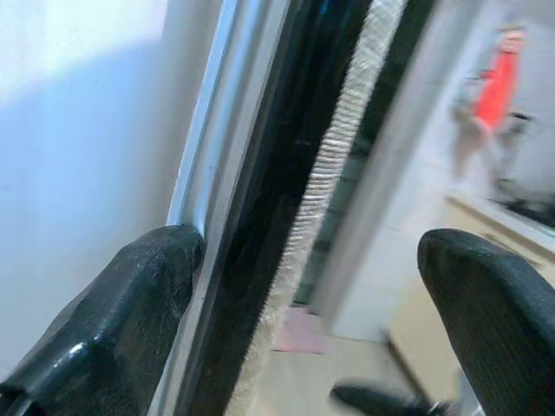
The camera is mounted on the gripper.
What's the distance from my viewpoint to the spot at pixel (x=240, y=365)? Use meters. Close to 0.103m.
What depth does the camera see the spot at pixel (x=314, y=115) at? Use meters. 0.080m, roughly.
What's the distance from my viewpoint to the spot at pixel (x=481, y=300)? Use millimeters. About 72mm from the camera.
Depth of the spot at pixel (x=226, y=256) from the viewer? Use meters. Looks like 0.095m.
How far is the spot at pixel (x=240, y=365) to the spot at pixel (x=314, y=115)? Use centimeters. Approximately 7.3cm.
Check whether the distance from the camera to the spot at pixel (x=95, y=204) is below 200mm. Yes
